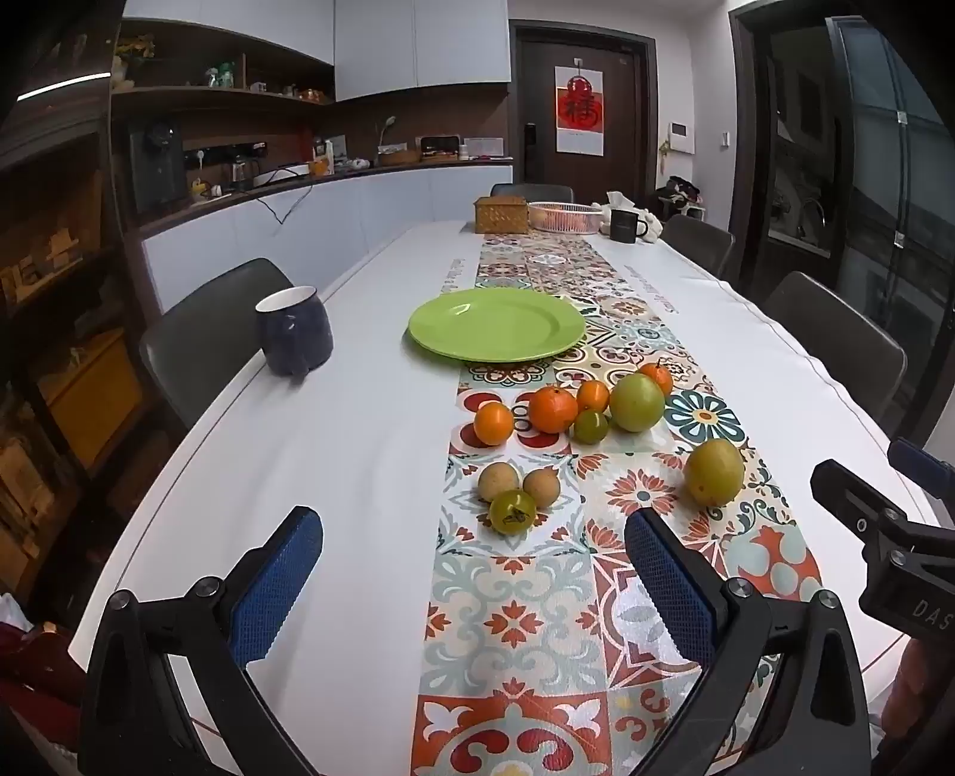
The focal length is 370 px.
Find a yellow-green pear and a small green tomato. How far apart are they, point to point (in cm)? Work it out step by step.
Yellow-green pear: pixel (714, 472), depth ≈ 21.0 cm
Small green tomato: pixel (512, 511), depth ≈ 21.6 cm
Difference across the image ≈ 14.3 cm
Depth difference = 21.6 − 21.0 = 0.6 cm
Distance = √(difference across the image² + depth difference²) = √(14.3² + 0.6²) = 14.3 cm
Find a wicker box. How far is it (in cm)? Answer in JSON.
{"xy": [502, 215], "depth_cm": 96.7}
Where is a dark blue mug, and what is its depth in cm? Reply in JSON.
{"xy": [294, 330], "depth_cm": 34.8}
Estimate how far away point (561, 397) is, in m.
0.291
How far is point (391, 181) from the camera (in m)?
1.805
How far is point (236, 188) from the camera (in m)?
1.160
